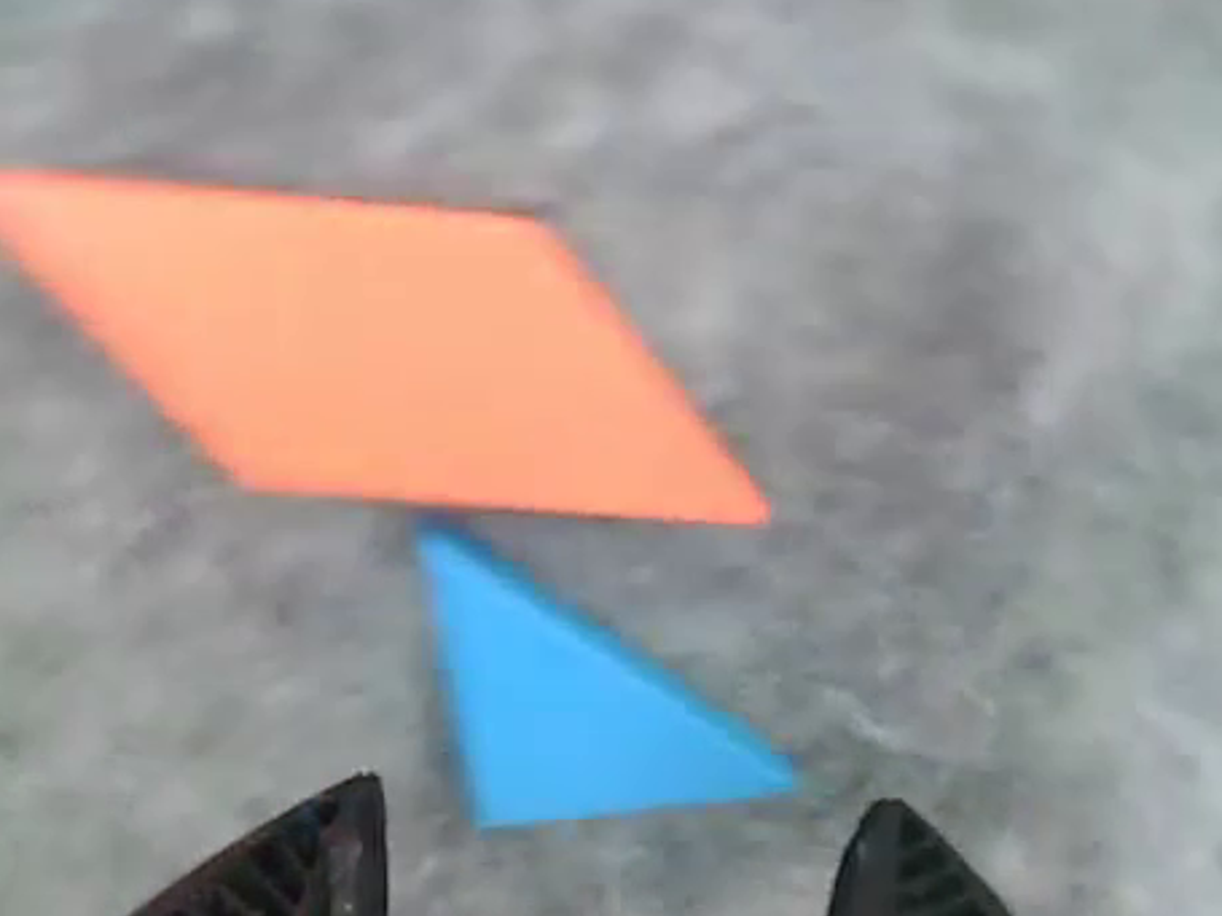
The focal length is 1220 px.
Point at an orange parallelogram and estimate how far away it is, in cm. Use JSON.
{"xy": [414, 355], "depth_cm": 11.5}
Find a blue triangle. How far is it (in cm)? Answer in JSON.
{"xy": [576, 726], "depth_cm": 13.7}
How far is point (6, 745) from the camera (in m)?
0.138
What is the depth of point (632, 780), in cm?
14.1
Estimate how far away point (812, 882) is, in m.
0.158
